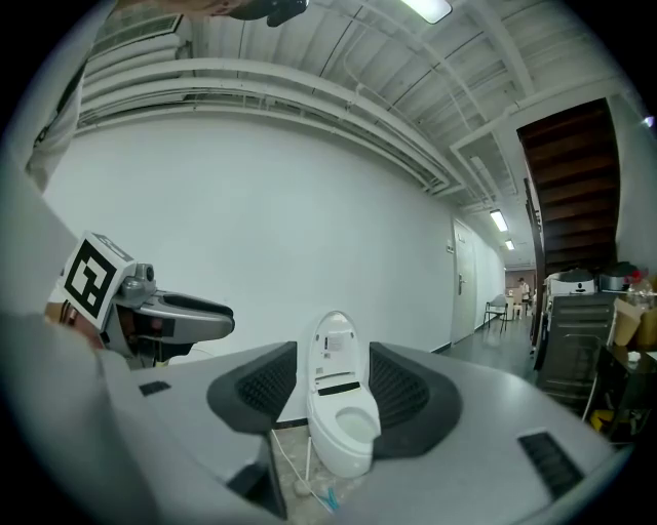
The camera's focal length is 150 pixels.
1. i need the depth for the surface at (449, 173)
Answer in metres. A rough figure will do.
The depth is 1.46 metres.
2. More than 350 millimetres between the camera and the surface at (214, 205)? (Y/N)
Y.
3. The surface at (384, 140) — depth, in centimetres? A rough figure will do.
It's about 134 centimetres away.
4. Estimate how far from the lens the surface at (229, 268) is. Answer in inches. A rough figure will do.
Looks like 34 inches.
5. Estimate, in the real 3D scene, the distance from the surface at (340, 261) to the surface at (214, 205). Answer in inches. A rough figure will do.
They're about 38 inches apart.
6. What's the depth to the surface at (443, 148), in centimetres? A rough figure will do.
It's 130 centimetres away.
